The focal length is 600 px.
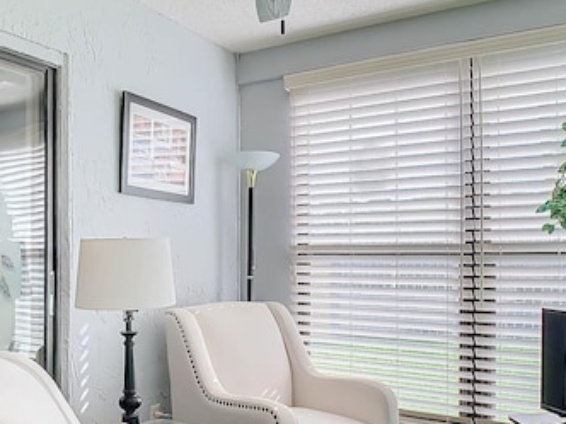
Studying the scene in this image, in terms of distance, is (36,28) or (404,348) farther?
(404,348)

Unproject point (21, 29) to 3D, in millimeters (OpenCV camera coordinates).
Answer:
(-1062, -739, 2406)

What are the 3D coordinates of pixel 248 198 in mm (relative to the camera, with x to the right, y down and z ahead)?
(-235, -82, 3906)

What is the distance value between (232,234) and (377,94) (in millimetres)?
1196

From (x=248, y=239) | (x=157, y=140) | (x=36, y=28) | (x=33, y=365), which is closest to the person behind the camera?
(x=33, y=365)

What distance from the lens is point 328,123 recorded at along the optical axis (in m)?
3.68

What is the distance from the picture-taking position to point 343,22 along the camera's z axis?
11.6 feet

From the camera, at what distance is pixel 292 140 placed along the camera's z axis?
3.79 meters

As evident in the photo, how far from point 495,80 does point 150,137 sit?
1757mm

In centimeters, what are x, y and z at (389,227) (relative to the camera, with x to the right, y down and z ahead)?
(57, 9, 345)

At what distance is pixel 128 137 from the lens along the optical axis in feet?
9.71

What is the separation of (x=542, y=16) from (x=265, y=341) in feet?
6.83

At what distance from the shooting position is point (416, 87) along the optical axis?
11.3 feet

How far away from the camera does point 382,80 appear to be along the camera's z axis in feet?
11.6

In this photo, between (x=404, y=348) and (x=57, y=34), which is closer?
(x=57, y=34)

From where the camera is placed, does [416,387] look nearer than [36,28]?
No

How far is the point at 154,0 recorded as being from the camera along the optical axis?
3096 mm

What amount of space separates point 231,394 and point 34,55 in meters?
1.70

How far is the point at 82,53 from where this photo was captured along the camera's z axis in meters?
2.73

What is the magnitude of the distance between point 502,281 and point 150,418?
1.91 meters

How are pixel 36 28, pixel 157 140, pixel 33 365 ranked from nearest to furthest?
pixel 33 365, pixel 36 28, pixel 157 140

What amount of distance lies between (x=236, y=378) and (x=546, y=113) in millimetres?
1968

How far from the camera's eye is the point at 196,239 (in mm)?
3520
